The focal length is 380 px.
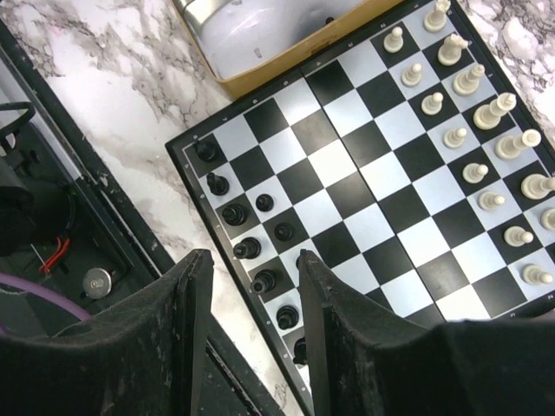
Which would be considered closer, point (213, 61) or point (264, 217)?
point (264, 217)

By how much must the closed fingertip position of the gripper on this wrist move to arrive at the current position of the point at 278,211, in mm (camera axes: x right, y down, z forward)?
(10, -17, 181)

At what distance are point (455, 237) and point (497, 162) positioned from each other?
69 millimetres

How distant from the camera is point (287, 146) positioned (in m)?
0.332

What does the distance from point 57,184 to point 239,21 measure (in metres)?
0.237

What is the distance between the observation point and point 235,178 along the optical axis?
1.104 feet

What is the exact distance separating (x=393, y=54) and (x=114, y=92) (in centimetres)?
26.8

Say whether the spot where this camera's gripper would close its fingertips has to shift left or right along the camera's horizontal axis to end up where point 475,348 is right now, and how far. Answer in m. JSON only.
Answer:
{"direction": "right", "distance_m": 0.026}

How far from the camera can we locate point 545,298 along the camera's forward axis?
0.983 ft

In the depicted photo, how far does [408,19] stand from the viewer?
324mm

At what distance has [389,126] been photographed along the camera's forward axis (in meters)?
0.321

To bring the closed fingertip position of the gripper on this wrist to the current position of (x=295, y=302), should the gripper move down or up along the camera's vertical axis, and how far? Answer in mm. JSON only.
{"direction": "down", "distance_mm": 61}

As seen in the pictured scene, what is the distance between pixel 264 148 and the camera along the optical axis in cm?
33.4

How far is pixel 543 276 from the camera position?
0.282 meters

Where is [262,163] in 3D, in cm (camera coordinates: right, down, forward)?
(-1.4, -3.9, 33.4)

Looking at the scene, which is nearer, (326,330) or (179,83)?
(326,330)

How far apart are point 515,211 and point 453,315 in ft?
0.318

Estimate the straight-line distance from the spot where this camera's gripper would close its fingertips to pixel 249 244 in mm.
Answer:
177

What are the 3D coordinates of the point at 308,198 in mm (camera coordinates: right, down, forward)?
(26, -8, 327)

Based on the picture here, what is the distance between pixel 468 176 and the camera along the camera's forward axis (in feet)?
1.002

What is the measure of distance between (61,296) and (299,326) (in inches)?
9.08

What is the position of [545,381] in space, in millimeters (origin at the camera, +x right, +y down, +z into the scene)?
(22, 14, 31)

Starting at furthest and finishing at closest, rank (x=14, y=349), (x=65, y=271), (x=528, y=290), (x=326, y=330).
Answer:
(x=65, y=271) > (x=528, y=290) > (x=326, y=330) > (x=14, y=349)

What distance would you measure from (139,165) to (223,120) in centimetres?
9.8

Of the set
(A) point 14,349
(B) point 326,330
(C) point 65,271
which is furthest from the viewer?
(C) point 65,271

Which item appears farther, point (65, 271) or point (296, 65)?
point (65, 271)

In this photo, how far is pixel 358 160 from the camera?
323 millimetres
